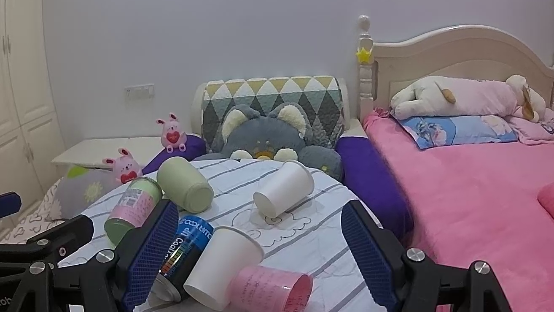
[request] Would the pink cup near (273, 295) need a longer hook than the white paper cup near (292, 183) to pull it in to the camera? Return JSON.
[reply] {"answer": "no"}
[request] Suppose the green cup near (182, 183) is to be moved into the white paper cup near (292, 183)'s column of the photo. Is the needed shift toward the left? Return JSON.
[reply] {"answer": "no"}
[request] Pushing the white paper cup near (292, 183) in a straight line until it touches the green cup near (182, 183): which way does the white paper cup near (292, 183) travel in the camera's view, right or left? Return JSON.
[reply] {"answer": "left"}
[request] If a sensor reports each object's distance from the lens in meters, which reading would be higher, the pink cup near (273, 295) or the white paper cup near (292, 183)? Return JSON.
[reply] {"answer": "the white paper cup"}
